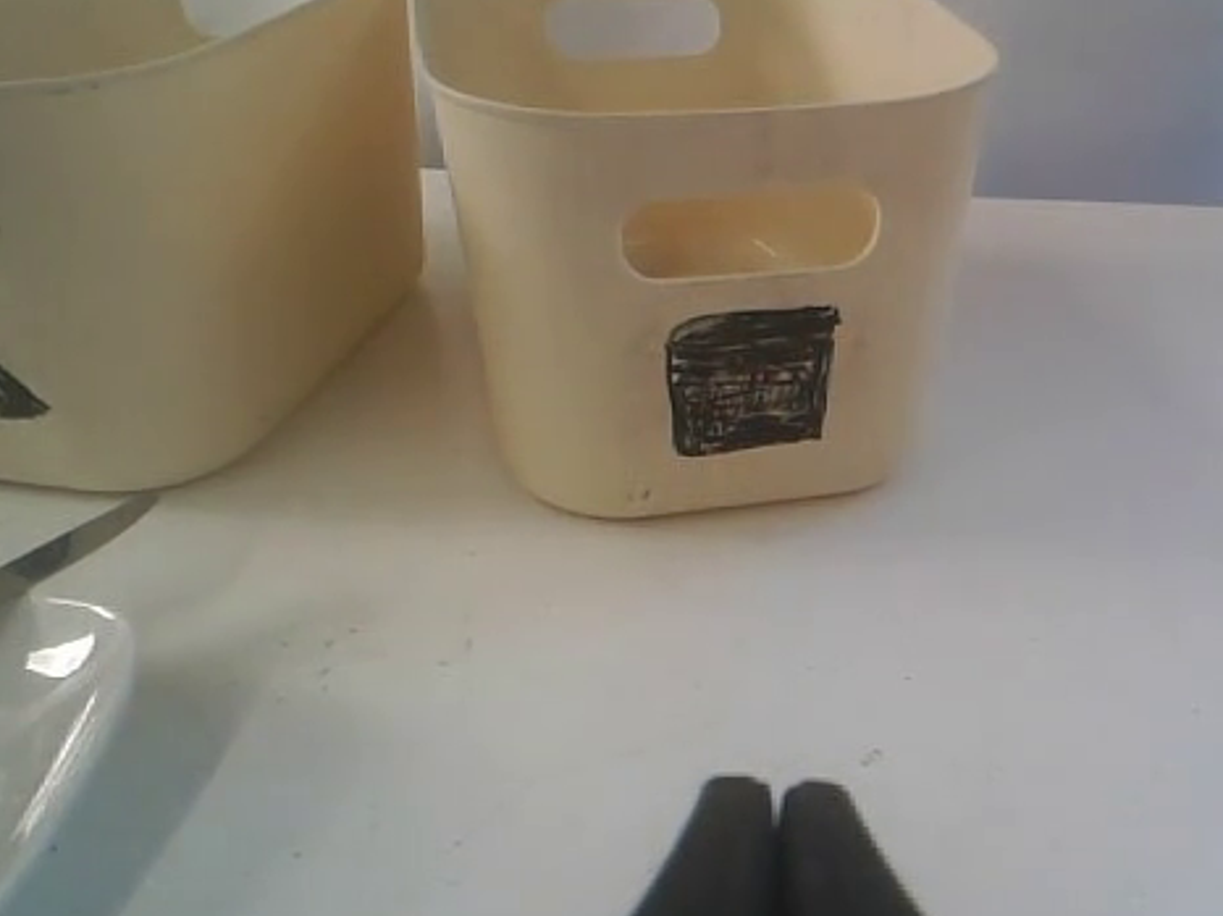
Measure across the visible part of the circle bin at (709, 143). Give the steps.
Actual size ~ 14.6 cm
Opposite edges: (463, 230), (956, 230)
Size in the image = 956 - 463 = 493 px
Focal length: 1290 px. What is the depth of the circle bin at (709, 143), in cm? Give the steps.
Depth = focal length * actual size / size in the image = 1290 * 14.6 / 493 = 38.2 cm
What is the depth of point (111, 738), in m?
0.344
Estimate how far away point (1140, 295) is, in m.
0.568
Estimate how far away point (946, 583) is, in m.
0.397
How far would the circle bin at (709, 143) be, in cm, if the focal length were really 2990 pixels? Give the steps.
Depth = focal length * actual size / size in the image = 2990 * 14.6 / 493 = 88.5 cm
